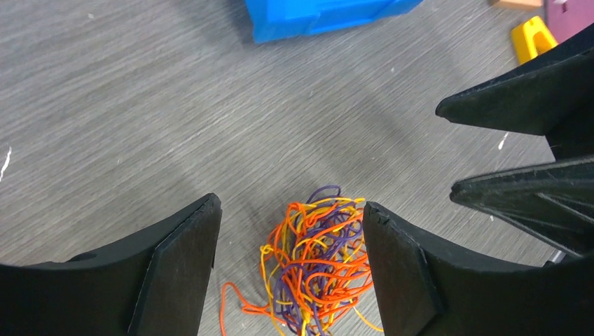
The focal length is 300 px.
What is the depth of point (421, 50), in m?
0.312
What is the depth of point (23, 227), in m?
0.184
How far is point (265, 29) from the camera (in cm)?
20.6
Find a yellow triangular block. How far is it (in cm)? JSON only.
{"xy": [533, 38], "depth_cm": 36.8}
